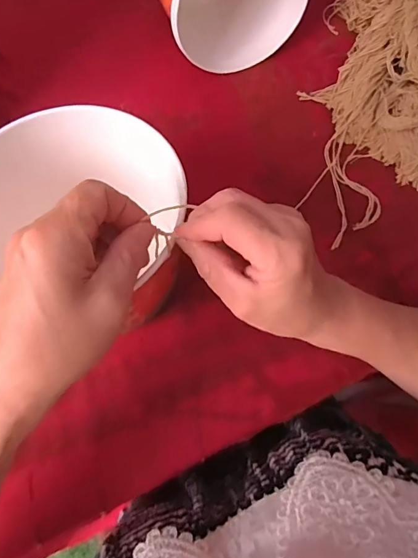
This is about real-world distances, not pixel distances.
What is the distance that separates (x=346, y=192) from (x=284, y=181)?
68 mm

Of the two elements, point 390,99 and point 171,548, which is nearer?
point 171,548

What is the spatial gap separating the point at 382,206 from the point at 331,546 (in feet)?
0.993

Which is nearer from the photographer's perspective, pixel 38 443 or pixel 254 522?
pixel 254 522

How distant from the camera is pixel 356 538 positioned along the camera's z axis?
240 millimetres

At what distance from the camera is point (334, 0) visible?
494 millimetres

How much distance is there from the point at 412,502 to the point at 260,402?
0.145 metres

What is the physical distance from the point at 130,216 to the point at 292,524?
19.6 centimetres

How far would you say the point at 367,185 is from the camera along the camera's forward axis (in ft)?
1.401

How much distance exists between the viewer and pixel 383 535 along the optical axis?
0.237m

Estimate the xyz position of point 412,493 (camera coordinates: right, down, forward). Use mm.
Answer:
(120, 120, 262)

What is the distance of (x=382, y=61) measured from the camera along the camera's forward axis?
16.47 inches

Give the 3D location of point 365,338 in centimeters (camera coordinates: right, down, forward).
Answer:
(11.0, 3.9, 29.6)

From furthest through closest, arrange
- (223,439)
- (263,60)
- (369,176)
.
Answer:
1. (263,60)
2. (369,176)
3. (223,439)

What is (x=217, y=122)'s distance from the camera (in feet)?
1.488

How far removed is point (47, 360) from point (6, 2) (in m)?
0.594

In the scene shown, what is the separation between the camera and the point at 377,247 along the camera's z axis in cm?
41.2

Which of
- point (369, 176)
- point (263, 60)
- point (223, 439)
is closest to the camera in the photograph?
point (223, 439)

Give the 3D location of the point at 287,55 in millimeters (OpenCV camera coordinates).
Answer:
(100, -285, 479)

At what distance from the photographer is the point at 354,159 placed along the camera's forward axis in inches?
17.21

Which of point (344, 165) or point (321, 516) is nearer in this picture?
point (321, 516)

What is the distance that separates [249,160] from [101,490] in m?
0.323

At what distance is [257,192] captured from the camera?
42.2cm
